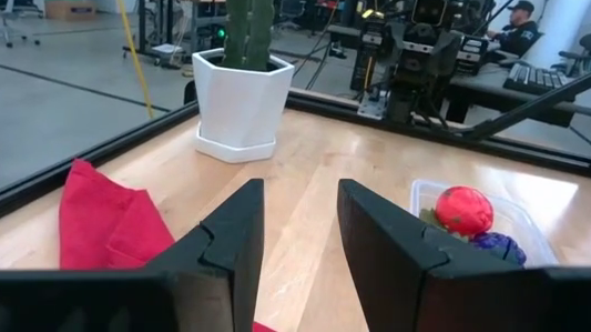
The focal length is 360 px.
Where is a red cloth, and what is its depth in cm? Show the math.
Position in the image: (114, 232)
Endpoints: (60, 214), (160, 214)
Span in pixels = 160 - 60 = 100 px
Actual span ~ 9.2 cm
Distance from the camera = focal length * actual span / span in pixels = 360 * 9.2 / 100 = 33.1 cm
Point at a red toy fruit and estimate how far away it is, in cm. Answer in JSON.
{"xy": [464, 208], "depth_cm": 36.2}
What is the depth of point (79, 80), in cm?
355.0
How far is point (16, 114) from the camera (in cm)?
271.2
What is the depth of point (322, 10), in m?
4.111
